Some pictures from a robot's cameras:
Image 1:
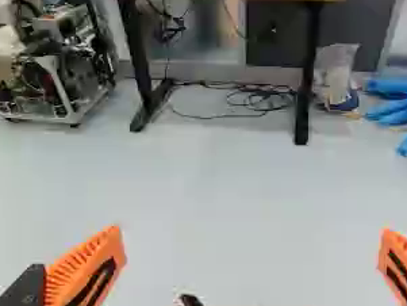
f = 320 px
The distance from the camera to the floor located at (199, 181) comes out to 1.36 metres.
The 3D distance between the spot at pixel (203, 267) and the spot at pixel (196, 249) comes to 0.07 metres.
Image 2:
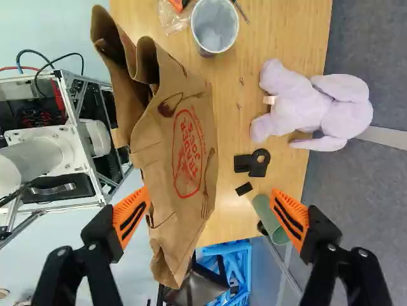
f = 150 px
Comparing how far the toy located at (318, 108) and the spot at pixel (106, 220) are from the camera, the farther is the toy located at (318, 108).
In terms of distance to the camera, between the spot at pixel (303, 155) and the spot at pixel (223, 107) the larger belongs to the spot at pixel (303, 155).
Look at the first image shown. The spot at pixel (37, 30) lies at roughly 1.69 metres from the camera.
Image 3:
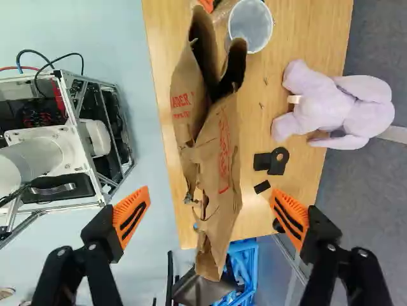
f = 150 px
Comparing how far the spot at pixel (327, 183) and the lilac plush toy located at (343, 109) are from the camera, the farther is the spot at pixel (327, 183).
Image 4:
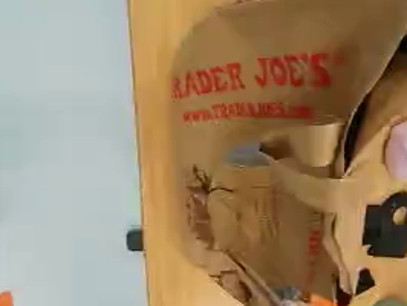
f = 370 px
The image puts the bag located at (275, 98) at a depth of 0.32 metres.
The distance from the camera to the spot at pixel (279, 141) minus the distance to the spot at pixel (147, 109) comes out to -0.22 metres.
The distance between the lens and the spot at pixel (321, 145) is 0.21 metres.
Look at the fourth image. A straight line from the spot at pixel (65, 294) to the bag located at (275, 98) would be 1.10 metres long.
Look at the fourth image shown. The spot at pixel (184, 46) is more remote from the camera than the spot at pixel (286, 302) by 0.19 metres.
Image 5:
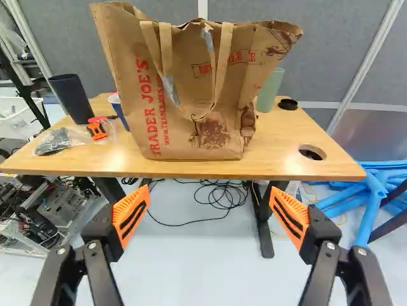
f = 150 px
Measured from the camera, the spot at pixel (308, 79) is 0.90 metres away.
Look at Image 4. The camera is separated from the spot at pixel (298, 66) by 0.28 metres.
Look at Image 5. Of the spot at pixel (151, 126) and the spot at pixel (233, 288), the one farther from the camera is the spot at pixel (233, 288).
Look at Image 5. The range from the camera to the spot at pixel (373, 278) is 0.06 metres.
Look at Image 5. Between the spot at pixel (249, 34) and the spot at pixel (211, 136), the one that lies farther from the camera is the spot at pixel (211, 136).
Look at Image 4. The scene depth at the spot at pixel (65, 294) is 1.14 metres.
